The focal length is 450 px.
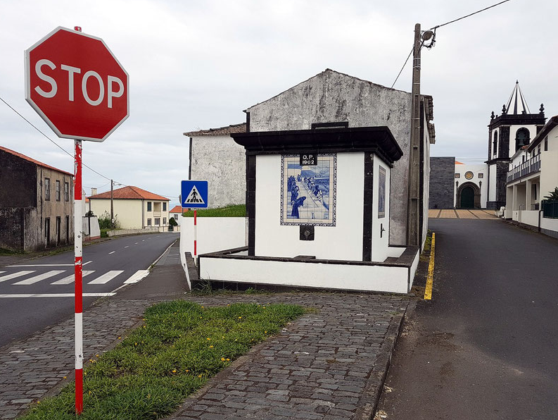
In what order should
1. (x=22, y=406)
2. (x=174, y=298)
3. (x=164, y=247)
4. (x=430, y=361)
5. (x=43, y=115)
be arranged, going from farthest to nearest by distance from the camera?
(x=164, y=247)
(x=174, y=298)
(x=430, y=361)
(x=22, y=406)
(x=43, y=115)

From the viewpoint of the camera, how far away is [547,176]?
30516 mm

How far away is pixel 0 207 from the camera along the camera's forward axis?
28.3m

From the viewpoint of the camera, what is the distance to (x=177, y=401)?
409 centimetres

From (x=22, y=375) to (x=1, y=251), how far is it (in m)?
25.7

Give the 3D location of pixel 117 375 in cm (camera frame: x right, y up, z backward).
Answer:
(-177, -180, -488)

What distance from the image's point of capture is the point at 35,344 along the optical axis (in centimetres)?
654

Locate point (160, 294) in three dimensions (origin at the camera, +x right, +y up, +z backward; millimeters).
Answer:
(-2996, -2150, -11348)

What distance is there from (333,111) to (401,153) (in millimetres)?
4700

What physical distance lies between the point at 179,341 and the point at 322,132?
6.16 m

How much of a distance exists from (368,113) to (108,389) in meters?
14.0

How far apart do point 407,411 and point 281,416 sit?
53.4 inches

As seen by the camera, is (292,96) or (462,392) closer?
(462,392)

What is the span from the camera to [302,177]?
1091 centimetres

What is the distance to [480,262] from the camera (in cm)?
1451

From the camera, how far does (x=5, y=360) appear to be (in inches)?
229

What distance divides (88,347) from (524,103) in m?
64.4

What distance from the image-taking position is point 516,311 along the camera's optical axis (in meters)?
8.39

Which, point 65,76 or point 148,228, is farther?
point 148,228

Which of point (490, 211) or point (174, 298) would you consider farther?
point (490, 211)

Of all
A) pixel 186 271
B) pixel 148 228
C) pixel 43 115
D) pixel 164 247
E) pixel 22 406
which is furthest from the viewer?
pixel 148 228

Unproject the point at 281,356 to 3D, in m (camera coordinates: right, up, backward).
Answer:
(0.03, -1.79, -5.46)

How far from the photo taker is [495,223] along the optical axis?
3483cm
